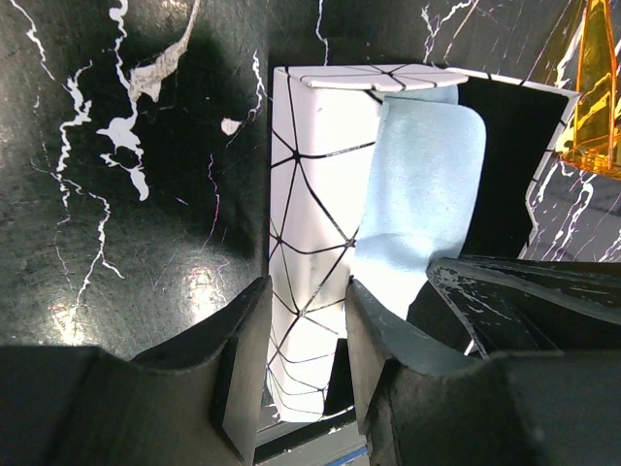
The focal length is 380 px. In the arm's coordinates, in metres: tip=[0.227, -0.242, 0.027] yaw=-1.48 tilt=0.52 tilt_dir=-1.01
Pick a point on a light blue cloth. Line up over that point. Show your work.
Light blue cloth: at (430, 148)
Going straight down, the gripper lands at: (307, 285)
Gap right in the picture ≈ 0.047 m
Gap up in the picture ≈ 0.051 m
Picture right, in the arm's axes = (cos(yaw), sin(yaw)) = (cos(-1.48), sin(-1.48)) = (0.091, -0.996)
Picture up, in the arm's axes = (-sin(yaw), cos(yaw)) = (0.996, 0.091)
Move = gap right · picture right + gap up · picture up = 0.047 · (0.091, -0.996) + 0.051 · (0.996, 0.091) = (0.055, -0.042) m
Goal = tip + move = (0.227, -0.242) + (0.055, -0.042) = (0.282, -0.284) m
Length of the move = √(0.055² + (-0.042)²) = 0.069 m
Lined up before the move (within 0.02 m)? 0.069 ≥ 0.02, so no
